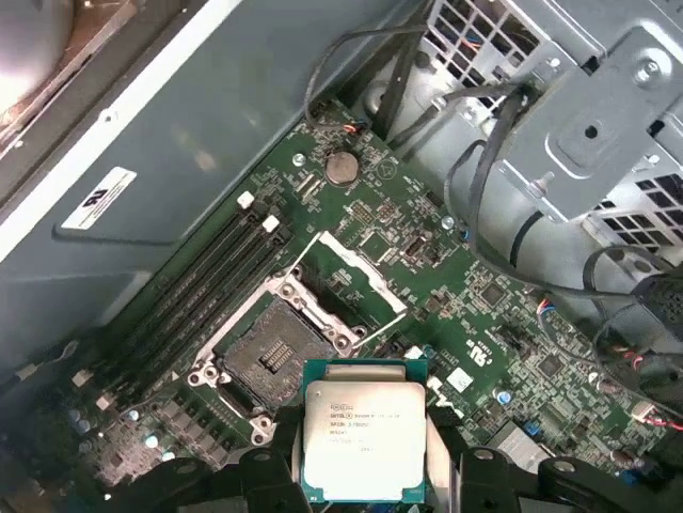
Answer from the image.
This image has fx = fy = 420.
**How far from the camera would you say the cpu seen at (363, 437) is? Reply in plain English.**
Seen from the camera, the cpu seen at (363, 437) lies at a depth of 5.7 in.

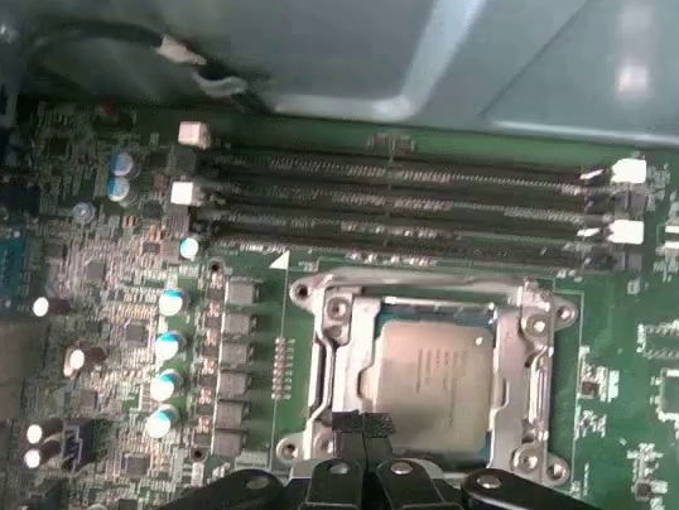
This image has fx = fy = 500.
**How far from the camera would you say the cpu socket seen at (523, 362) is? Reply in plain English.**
Seen from the camera, the cpu socket seen at (523, 362) lies at a depth of 6.8 in.

